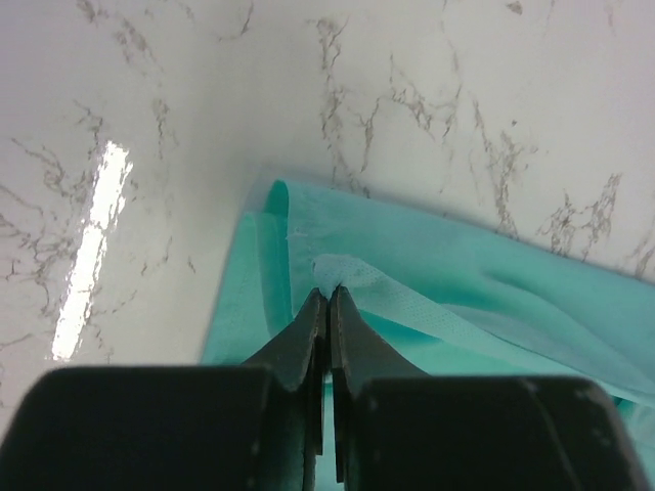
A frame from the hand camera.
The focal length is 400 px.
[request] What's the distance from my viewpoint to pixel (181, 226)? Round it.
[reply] Approximately 19 cm
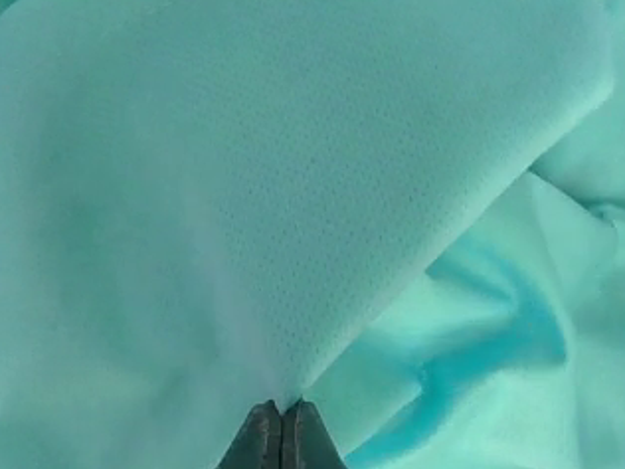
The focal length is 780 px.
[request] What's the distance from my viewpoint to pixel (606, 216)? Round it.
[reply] Approximately 27 cm
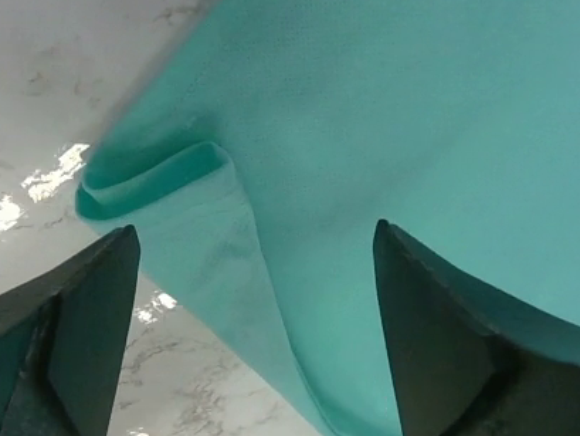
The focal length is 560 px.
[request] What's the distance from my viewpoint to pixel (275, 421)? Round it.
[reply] Approximately 28 cm
